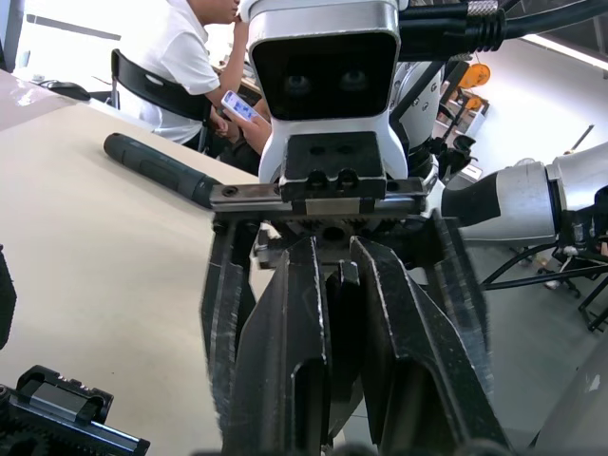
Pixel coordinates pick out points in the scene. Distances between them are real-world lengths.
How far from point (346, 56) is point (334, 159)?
31mm

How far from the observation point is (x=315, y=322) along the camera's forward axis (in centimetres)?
6.3

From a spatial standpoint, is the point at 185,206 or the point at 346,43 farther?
the point at 185,206

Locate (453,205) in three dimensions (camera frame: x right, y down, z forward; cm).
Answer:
(13.4, -1.5, 33.0)

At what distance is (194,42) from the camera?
3.653 feet

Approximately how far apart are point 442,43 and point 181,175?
0.423 m

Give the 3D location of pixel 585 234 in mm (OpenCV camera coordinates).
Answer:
(197, 8, 256)

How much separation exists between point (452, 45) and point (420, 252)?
0.228 feet

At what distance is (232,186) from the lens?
0.439 feet

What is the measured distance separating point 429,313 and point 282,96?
85 millimetres

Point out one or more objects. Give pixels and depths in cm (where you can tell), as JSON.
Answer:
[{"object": "black chair", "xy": [153, 90]}, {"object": "white shirt", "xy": [185, 57], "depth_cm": 111.5}]

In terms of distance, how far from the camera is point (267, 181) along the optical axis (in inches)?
5.81

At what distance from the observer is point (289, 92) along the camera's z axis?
12.0 centimetres

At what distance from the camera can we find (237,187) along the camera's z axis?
13.3 cm

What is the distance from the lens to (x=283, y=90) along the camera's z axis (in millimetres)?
120

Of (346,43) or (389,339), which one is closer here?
(389,339)

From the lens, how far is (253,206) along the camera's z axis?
128mm

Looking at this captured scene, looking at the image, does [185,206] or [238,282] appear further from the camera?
[185,206]
